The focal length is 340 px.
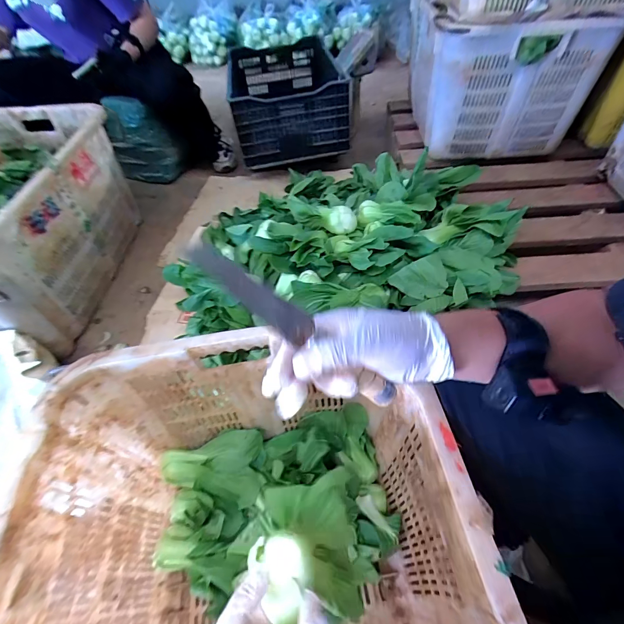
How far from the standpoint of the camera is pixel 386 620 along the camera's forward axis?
1.755ft

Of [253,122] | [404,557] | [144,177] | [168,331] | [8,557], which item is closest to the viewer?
[8,557]

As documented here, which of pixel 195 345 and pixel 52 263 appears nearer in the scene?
pixel 195 345

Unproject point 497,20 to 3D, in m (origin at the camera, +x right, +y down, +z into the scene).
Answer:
(0.419, -0.657, 0.769)

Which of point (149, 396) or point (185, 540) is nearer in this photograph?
point (149, 396)

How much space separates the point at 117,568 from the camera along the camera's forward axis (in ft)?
1.58

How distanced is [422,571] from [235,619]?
36.7 centimetres

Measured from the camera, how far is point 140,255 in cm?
105.0

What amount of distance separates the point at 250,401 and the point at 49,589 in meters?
0.31

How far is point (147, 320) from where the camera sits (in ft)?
2.92

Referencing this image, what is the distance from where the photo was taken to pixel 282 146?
1.14 meters

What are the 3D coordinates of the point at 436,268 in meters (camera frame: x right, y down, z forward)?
(0.214, -0.074, 0.588)

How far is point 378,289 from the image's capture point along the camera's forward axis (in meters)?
0.60

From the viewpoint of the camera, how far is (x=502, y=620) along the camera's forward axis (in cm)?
26.9

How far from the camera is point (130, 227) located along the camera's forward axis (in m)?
1.08

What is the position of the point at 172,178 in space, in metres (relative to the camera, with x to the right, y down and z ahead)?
(-0.525, -0.503, 1.285)

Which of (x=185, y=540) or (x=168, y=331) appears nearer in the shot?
(x=185, y=540)

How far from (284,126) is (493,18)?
23.21 inches

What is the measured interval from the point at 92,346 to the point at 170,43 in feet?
5.96

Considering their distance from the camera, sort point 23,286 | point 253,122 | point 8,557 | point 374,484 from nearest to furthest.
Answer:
point 8,557 → point 374,484 → point 23,286 → point 253,122

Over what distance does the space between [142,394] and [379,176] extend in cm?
70.0

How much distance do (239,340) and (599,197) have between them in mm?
1060

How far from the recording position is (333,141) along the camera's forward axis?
1175 mm
